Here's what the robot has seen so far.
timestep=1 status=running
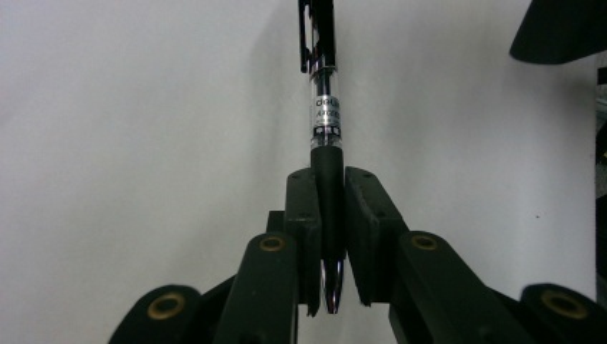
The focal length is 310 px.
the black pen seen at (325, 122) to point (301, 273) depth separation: 2.4 centimetres
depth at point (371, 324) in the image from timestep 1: 13.1 centimetres
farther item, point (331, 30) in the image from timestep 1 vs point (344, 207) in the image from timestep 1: Point (331, 30) in the image from timestep 1
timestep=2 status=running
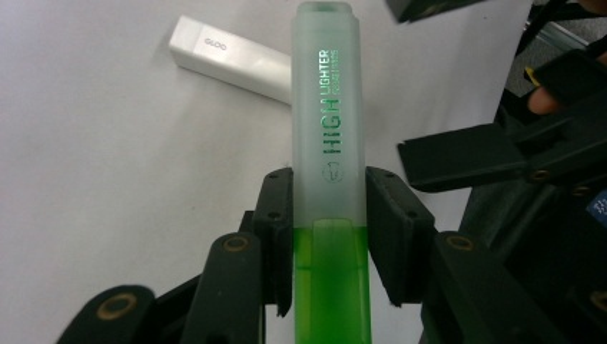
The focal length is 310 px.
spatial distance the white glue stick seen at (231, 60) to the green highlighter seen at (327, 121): 8.7 centimetres
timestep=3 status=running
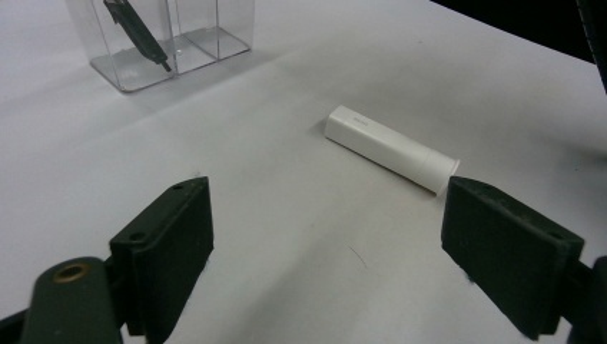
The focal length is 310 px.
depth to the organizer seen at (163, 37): 21.8 centimetres
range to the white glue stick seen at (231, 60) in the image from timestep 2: 15.1 centimetres
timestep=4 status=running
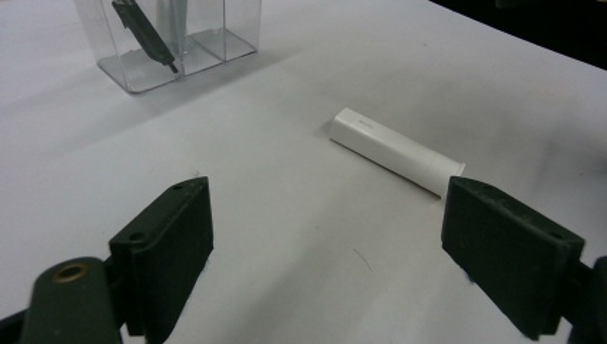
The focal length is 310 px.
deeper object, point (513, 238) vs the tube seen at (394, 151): The tube seen at (394, 151)
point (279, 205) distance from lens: 18.3 centimetres
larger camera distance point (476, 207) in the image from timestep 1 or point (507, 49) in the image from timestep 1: Point (507, 49) in the image from timestep 1
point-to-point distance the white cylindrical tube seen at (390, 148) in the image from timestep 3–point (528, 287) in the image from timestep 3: 13.9 centimetres
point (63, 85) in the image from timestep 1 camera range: 15.8 centimetres
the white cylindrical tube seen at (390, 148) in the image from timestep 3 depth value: 20.2 centimetres
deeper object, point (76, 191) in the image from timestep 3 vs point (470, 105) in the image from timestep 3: Point (470, 105) in the image from timestep 3
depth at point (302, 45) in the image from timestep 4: 32.3 centimetres
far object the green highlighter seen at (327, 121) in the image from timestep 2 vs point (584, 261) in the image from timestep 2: Point (584, 261) in the image from timestep 2
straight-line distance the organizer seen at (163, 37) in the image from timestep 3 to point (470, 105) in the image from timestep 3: 26.9 centimetres
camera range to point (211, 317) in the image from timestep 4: 13.7 centimetres
